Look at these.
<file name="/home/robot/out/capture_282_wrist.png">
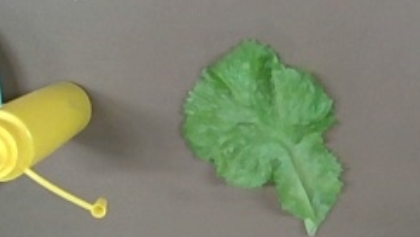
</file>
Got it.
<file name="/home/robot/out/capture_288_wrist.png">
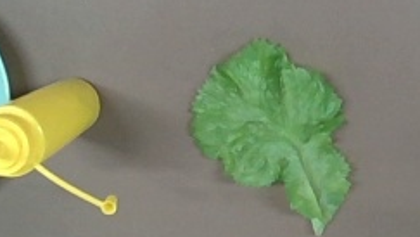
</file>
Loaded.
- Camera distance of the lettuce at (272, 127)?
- Around 553 millimeters
